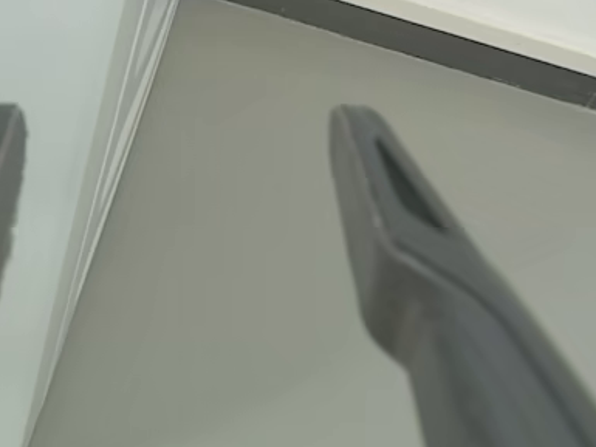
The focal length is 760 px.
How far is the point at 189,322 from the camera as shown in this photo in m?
0.593

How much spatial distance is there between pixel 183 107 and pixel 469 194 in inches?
11.43

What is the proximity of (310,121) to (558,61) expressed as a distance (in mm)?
302

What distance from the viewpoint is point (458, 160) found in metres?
0.816

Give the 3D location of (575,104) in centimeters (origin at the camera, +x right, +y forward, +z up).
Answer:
(31.8, 94.4, 14.3)

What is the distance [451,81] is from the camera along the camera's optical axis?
90.2 cm

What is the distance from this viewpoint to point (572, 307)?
28.87 inches

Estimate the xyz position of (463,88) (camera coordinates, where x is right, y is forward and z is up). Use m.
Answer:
(0.186, 0.902, 0.156)

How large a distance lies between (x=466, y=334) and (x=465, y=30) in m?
0.832

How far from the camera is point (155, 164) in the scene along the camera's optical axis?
2.241ft

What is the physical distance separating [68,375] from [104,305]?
0.062 meters

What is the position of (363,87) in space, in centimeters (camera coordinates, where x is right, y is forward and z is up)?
(7.0, 84.3, 14.9)

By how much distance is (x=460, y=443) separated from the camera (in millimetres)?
77

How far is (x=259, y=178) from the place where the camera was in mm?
710

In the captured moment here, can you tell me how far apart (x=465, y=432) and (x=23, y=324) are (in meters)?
0.272

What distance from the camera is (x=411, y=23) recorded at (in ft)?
2.877

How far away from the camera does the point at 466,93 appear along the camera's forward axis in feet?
2.948
